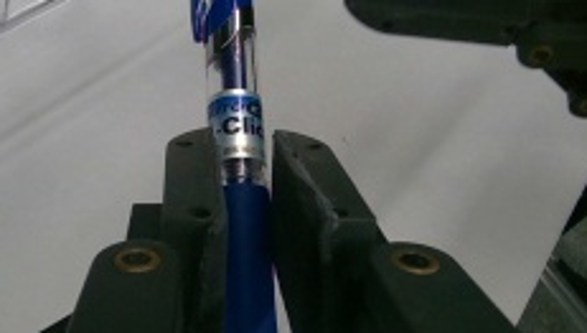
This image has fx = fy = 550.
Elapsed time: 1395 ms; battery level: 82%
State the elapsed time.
1395 ms

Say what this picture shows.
A blue pen with a clear section and a printed label sits between two dark gripper jaws, over a pale surface.

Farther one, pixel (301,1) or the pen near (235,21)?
pixel (301,1)

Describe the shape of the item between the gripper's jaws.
It is long, thin and roughly cylindrical.

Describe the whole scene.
Two dark gripper jaws with brass-coloured rings reach up from the bottom of the view, with a blue pen between them. Behind them is a plain, pale grey surface. Other dark parts are partly visible at the top right and along the right edge.

